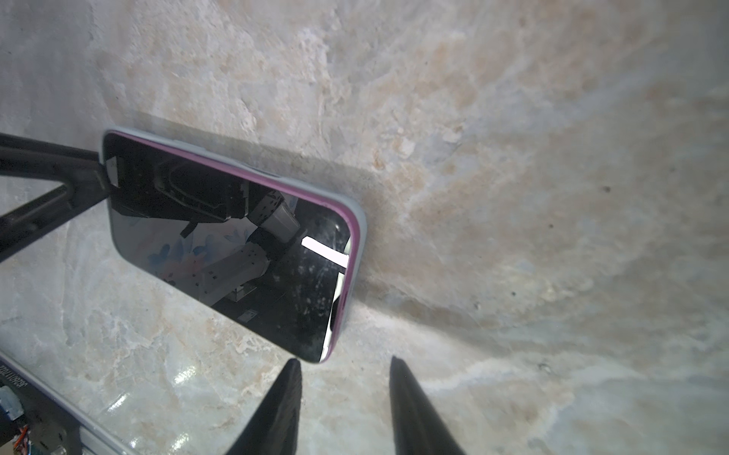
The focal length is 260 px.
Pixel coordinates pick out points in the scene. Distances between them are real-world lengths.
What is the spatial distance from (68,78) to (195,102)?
95mm

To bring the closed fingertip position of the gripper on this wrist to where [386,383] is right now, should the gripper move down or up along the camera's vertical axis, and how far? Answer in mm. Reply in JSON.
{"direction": "down", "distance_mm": 21}

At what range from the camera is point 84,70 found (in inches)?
5.64

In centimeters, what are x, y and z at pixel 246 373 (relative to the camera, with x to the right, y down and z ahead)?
(-6.0, 8.4, 15.7)

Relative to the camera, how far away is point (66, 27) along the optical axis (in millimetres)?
141

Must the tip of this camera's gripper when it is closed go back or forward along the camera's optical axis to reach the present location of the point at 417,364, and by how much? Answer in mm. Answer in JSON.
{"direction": "forward", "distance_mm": 24}

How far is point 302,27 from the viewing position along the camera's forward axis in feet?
0.330

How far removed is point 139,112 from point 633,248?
8.71 inches

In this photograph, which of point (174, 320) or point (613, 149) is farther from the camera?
point (174, 320)

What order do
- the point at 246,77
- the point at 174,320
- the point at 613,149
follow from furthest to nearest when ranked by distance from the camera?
the point at 174,320
the point at 246,77
the point at 613,149

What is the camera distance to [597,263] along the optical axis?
0.087m

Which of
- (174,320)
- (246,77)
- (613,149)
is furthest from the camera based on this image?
(174,320)

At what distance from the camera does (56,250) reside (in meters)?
0.197

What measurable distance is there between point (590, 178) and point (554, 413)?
0.088 meters

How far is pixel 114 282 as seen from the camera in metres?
0.181

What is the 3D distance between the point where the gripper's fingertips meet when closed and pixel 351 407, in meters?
0.058

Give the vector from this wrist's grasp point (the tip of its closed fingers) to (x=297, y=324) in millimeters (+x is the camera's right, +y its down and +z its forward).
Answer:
(-20, -11, 18)

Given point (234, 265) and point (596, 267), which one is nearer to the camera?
point (596, 267)

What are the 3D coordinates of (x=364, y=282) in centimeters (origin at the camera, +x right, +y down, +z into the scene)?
(0.9, 2.4, 11.7)

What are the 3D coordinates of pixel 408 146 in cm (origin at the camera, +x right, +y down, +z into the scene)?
(2.4, -2.9, 9.8)

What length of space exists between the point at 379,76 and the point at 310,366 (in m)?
0.135

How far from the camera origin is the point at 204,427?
0.186 metres

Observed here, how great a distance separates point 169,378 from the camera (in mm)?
186

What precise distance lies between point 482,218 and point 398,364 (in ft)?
0.191

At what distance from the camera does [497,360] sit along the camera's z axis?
10.6 centimetres

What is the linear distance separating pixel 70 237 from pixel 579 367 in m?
0.306

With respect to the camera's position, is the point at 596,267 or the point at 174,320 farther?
the point at 174,320
